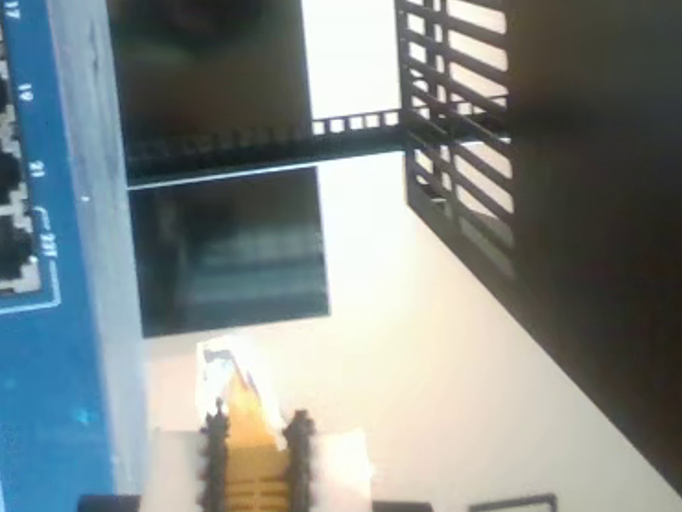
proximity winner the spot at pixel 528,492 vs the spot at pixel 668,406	The spot at pixel 668,406.
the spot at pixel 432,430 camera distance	321 centimeters.
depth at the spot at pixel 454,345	311 centimeters.
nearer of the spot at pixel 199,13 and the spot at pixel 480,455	The spot at pixel 199,13.
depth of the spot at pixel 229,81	181 centimeters.
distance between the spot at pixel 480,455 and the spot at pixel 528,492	26 centimeters.
